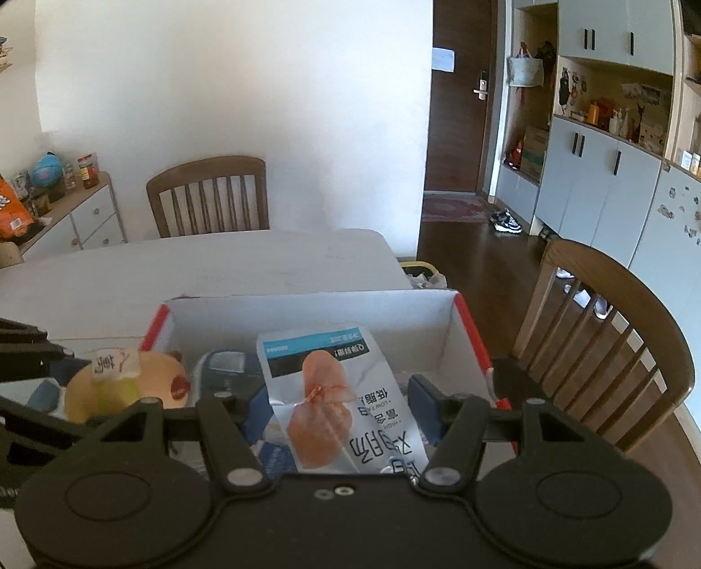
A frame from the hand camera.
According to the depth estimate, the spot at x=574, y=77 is 164 centimetres from the camera.
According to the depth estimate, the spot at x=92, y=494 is 4 centimetres from the camera.
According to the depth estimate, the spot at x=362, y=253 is 57 centimetres from the camera.
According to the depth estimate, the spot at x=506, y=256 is 212 centimetres from the camera.
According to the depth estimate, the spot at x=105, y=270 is 54 centimetres from the camera.
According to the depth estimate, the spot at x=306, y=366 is 14 centimetres from the camera.
